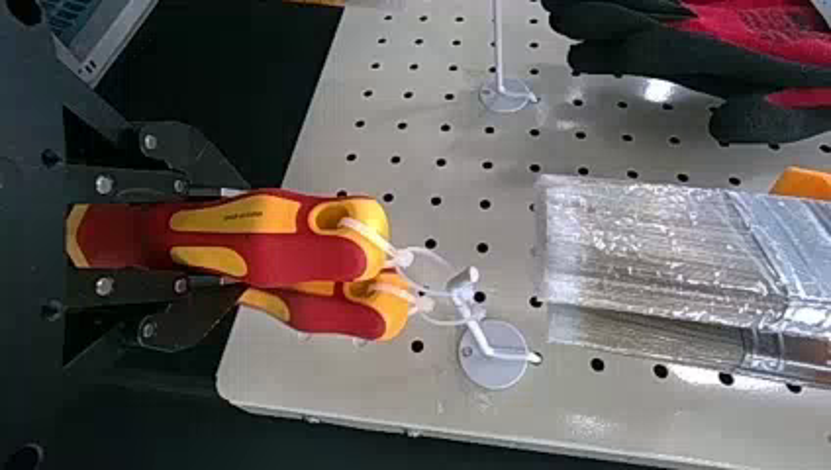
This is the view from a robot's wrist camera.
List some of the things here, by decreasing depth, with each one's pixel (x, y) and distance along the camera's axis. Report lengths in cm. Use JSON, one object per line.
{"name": "white metal display hook", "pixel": [504, 94], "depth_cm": 29.0}
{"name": "black and red glove", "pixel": [769, 61], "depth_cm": 19.4}
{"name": "clear plastic package", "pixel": [718, 279], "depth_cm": 10.9}

